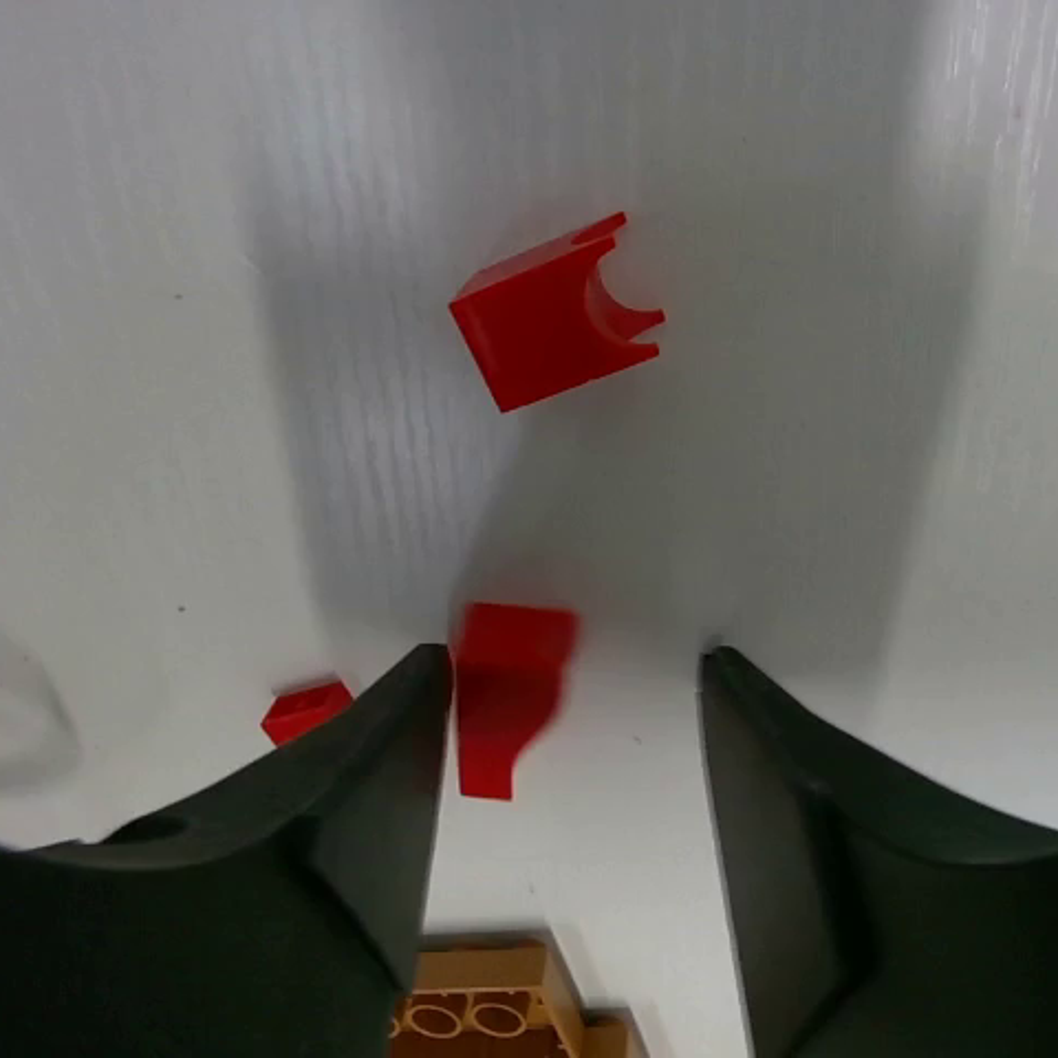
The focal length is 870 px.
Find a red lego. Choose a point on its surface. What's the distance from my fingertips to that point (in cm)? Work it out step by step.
Where the fingertips would meet: at (570, 666), depth ≈ 14.9 cm
Red lego: at (543, 329), depth ≈ 10.8 cm
Forward = object depth - fingertip depth = 10.8 - 14.9 = -4.1 cm
Right of the fingertips ≈ -0.3 cm
Down from the fingertips ≈ -4.8 cm
Straight-line distance = sqrt(forward^2 + right^2 + down^2) = sqrt((-4.1)^2 + (-0.3)^2 + (-4.8)^2) = 6.3 cm
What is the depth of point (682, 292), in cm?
11.6
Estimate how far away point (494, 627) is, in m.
0.148
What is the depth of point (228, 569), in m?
0.152
